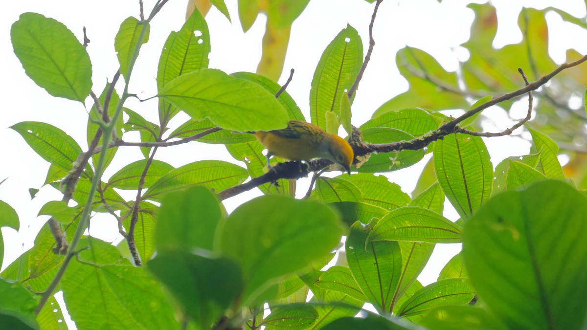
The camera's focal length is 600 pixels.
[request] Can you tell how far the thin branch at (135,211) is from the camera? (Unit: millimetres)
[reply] About 780 millimetres
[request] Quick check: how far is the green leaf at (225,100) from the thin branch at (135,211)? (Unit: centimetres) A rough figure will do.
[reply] About 30 centimetres
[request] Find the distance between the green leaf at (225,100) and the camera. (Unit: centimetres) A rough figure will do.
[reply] About 55 centimetres
